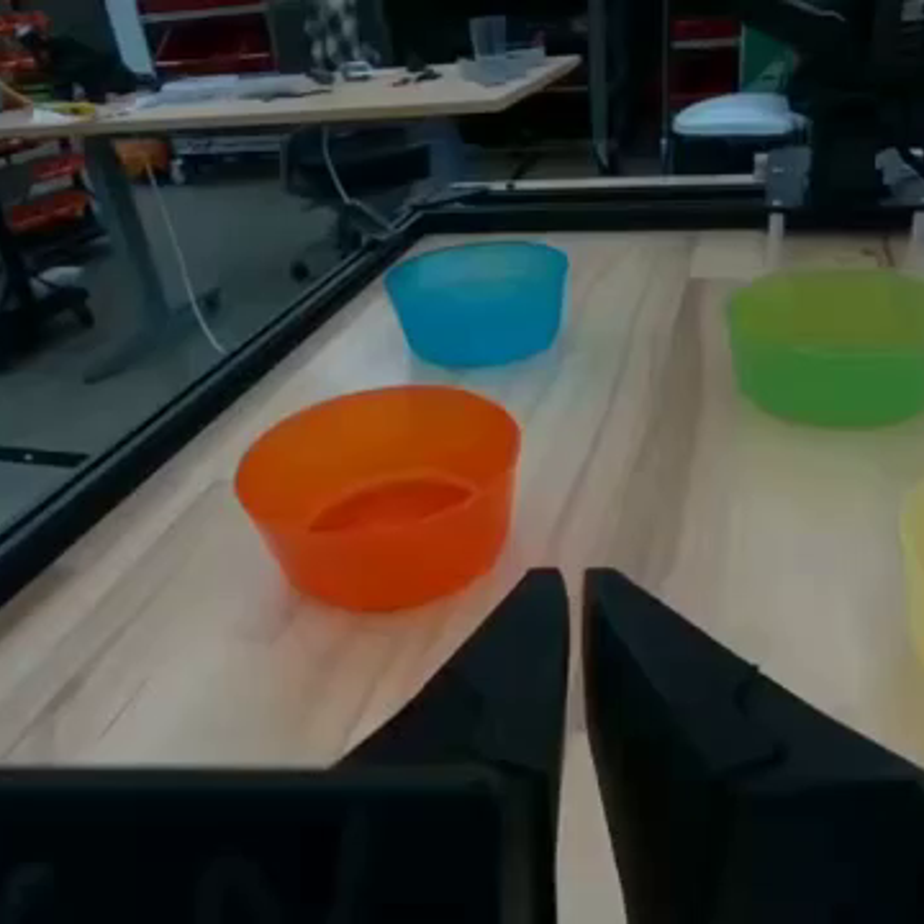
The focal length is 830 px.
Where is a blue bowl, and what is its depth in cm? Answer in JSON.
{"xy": [481, 291], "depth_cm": 54.8}
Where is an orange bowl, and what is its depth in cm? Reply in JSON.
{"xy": [378, 476], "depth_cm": 41.5}
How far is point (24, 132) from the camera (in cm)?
272.5
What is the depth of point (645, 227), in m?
0.749
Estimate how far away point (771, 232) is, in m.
0.694
